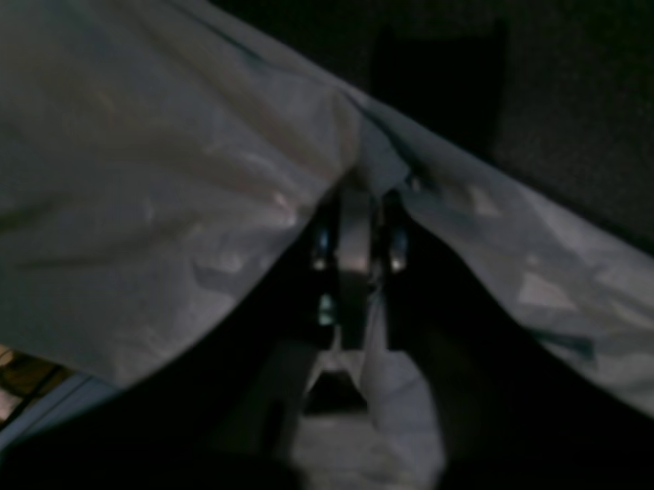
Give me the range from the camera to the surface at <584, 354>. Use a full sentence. The distance between the camera and the surface at <584, 354> comes out to 4.5 inches.
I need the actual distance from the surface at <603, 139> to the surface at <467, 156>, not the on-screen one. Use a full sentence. A straight line from the surface at <603, 139> to the surface at <467, 156> would be 1.4 inches long.
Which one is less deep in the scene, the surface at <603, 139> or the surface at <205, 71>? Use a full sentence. Depth-wise, of the surface at <603, 139> and the surface at <205, 71>, the nearer is the surface at <603, 139>.
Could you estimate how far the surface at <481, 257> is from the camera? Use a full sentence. The distance between the camera and the surface at <481, 257> comes out to 4.5 inches.
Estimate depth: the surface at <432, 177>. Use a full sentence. In camera coordinates, the surface at <432, 177> has a depth of 4.3 inches.
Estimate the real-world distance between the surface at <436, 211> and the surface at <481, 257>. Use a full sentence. From the surface at <436, 211> to the surface at <481, 257> it is 0.8 inches.
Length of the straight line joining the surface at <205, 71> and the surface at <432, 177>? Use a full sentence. The 3D distance between the surface at <205, 71> and the surface at <432, 177> comes to 3.1 inches.
